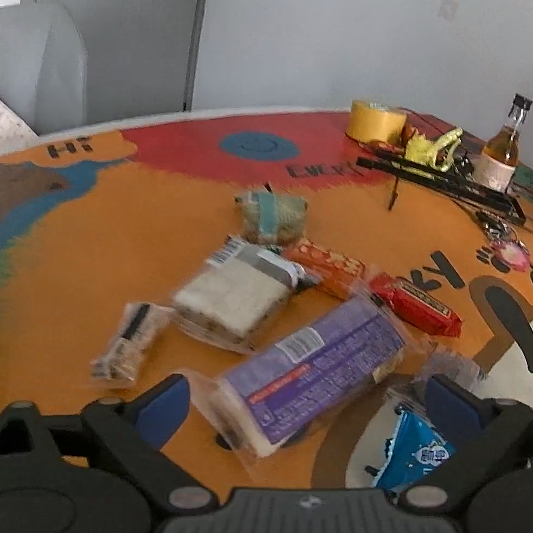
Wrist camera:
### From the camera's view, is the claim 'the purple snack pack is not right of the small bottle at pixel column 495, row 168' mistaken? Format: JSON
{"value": "no"}

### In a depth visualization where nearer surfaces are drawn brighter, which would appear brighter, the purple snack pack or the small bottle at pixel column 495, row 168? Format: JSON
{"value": "the purple snack pack"}

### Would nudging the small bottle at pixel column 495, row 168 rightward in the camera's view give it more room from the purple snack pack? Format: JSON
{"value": "yes"}

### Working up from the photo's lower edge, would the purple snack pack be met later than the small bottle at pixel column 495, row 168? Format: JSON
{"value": "no"}

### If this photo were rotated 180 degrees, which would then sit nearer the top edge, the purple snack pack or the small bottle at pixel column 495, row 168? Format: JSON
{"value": "the purple snack pack"}

